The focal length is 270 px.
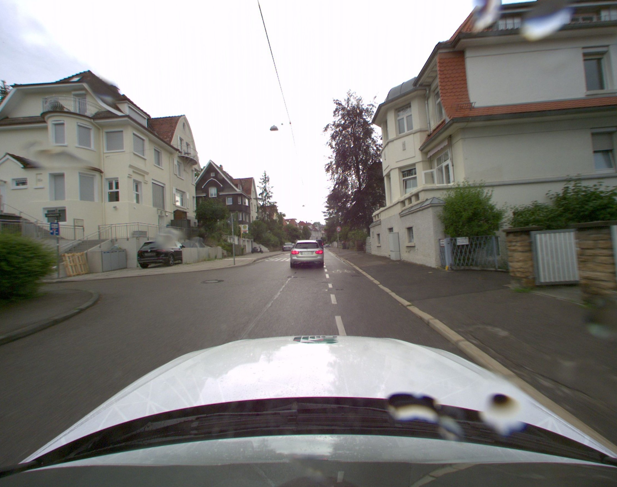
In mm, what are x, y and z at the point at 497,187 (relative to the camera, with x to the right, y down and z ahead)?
(7368, -2157, 10291)

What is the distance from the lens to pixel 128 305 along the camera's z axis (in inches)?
243

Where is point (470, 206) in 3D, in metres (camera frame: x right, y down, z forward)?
(5.41, -1.21, 8.79)

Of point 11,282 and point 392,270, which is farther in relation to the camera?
point 392,270

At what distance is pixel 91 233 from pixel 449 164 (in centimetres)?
2292

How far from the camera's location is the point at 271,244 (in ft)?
169

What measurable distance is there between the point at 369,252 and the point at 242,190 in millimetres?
42002

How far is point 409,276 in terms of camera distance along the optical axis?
8.65 metres

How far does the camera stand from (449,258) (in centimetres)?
887

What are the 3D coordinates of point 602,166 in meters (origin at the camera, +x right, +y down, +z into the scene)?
(11.81, -3.08, 10.50)

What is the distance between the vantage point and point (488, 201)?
9.05m

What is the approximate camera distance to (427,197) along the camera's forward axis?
10.4 m

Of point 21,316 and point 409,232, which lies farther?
point 409,232

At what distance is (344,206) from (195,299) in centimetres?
1779

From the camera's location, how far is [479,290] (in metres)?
6.03

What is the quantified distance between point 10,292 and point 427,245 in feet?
41.6

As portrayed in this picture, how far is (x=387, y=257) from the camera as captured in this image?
1552 cm

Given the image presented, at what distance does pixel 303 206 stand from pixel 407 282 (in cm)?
3910

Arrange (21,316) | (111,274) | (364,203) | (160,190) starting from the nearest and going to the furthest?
(21,316) → (111,274) → (364,203) → (160,190)

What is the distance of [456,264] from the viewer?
8.95m

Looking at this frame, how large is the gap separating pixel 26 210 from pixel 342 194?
2278cm

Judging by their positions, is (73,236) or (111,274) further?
(73,236)

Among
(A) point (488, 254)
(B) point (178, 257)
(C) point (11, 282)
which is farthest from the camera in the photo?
(B) point (178, 257)
